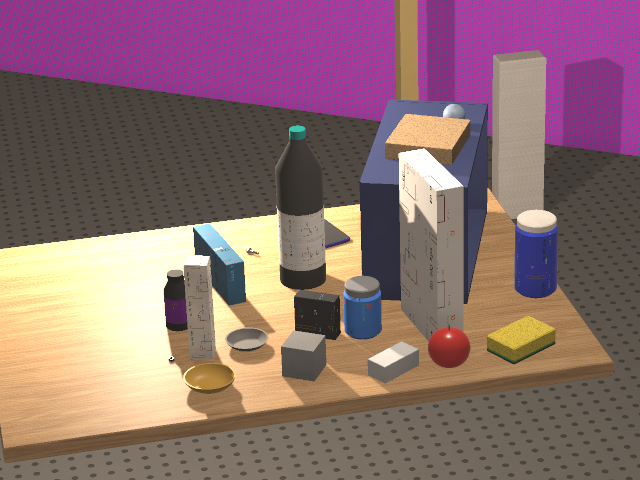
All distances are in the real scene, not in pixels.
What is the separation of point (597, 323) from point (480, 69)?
1303mm

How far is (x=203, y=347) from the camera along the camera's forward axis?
3.525 m

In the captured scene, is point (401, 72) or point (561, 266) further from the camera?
point (401, 72)

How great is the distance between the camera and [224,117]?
659.5 centimetres

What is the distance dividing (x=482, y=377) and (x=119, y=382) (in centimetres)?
63.1

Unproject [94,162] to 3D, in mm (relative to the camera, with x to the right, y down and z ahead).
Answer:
(-712, -245, 6302)

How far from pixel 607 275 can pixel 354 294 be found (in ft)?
6.878

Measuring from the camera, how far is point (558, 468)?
4651 millimetres

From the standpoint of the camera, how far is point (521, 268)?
3.682 meters

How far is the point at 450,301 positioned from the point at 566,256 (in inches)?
85.55

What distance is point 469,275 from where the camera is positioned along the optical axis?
377.3 cm

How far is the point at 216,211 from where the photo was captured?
234.36 inches

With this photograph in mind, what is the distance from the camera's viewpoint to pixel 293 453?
15.569 feet

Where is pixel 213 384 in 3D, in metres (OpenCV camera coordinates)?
(-0.184, 0.250, 3.450)

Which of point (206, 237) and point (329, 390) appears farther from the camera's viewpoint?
point (206, 237)

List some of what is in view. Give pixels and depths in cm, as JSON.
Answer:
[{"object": "bottle", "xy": [300, 214], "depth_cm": 369.1}]

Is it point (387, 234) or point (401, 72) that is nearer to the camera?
point (387, 234)

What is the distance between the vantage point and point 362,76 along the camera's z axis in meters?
6.480
